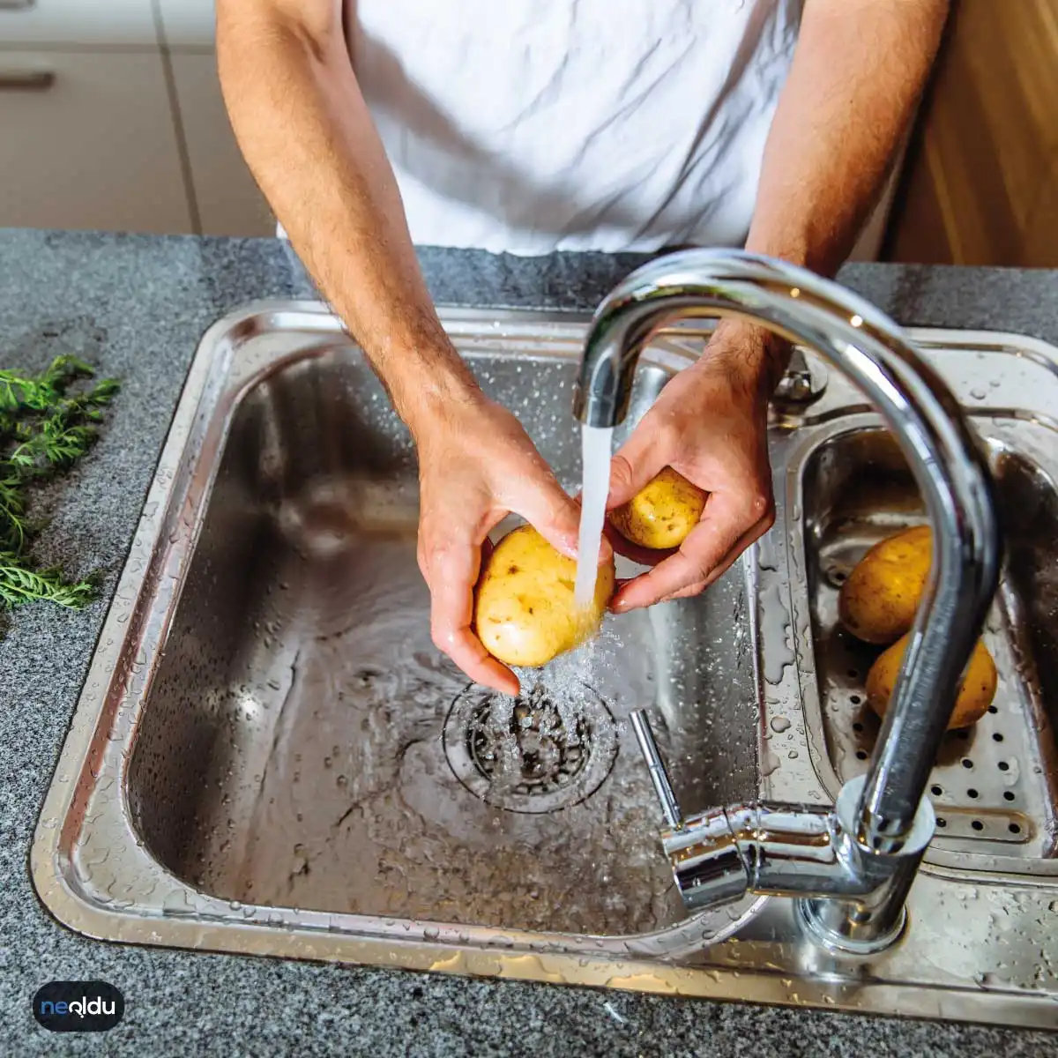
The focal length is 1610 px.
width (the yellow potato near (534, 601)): 70 millimetres
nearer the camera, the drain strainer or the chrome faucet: the chrome faucet
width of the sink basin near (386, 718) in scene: 421 millimetres
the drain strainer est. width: 111 millimetres
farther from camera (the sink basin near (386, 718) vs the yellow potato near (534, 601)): the sink basin
